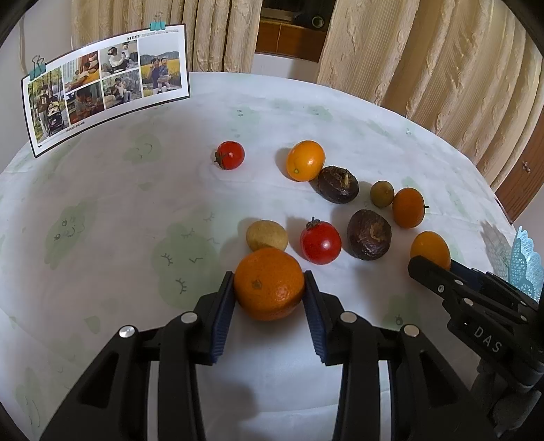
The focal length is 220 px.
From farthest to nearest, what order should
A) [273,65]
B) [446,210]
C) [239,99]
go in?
[273,65]
[239,99]
[446,210]

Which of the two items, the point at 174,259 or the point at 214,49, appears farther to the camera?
the point at 214,49

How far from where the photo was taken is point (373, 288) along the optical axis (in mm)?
142

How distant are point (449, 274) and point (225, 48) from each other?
64.3 centimetres

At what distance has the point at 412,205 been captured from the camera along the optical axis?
0.171 meters

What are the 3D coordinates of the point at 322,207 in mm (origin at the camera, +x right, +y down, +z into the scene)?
(45, -12, 186)

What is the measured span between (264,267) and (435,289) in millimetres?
126

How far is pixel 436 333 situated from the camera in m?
0.120

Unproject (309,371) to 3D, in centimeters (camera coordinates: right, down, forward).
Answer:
(2.2, 8.7, 10.0)

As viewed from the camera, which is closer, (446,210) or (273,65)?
(446,210)

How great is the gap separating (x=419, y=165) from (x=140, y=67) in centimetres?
49.0

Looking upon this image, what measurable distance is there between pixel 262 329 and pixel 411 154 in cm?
38.3

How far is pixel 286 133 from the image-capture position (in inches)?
10.33

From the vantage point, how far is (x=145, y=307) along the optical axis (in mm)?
106

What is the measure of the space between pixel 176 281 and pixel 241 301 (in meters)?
0.049

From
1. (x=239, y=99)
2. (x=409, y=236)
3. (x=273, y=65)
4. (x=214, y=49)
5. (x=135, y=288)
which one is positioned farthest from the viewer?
(x=273, y=65)

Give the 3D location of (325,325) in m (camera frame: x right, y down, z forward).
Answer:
(0.021, 0.040, 0.073)

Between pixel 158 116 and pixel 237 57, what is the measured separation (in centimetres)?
35.6

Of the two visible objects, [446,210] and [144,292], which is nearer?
[144,292]

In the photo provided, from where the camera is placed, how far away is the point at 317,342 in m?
0.077

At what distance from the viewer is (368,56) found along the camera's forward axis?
44.1 cm

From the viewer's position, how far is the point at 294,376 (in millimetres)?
97

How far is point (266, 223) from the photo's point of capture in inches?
5.48
